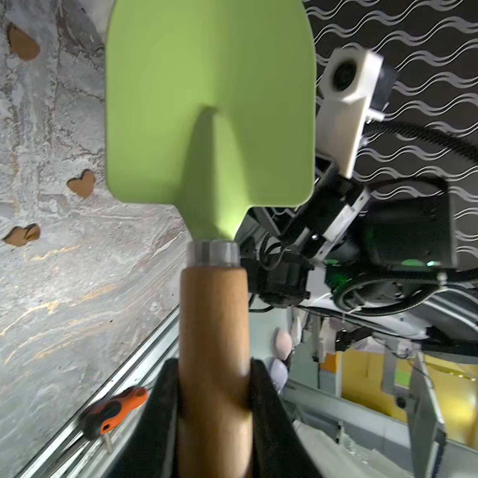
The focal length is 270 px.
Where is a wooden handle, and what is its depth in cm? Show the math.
Pixel: (213, 369)
Edges: (179, 372), (249, 372)
Size in the image = 249 − 179 = 70 px
Real size ≈ 2.0 cm
Depth = focal length × real size ÷ size in the image = 270 × 2.0 ÷ 70 = 7.7 cm
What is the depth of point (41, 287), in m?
0.244
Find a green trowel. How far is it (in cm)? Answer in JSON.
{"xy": [210, 65], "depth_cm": 9.6}
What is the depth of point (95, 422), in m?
0.279
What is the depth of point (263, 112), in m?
0.097
